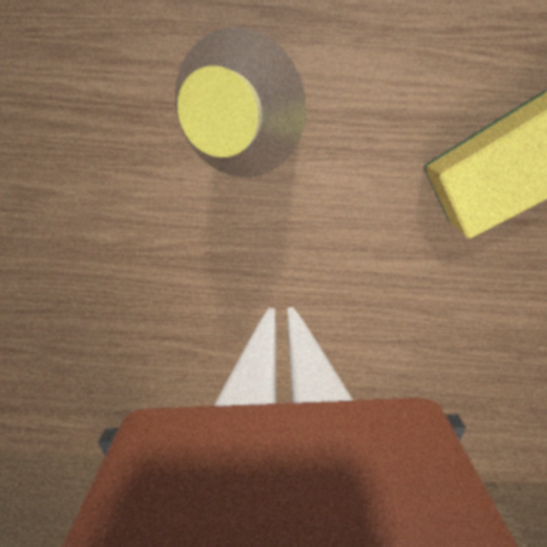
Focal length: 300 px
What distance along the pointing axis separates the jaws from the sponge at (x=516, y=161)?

approx. 97 millimetres

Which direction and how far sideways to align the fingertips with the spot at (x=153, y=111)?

105 millimetres to the left

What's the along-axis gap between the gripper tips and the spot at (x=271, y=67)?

approx. 23 millimetres

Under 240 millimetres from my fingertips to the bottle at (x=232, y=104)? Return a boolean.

true

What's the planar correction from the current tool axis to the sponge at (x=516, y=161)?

181 millimetres to the right / 69 millimetres up

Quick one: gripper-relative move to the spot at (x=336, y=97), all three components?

49 millimetres to the right / 112 millimetres up / 146 millimetres forward

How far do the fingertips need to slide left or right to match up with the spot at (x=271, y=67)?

3 millimetres to the left

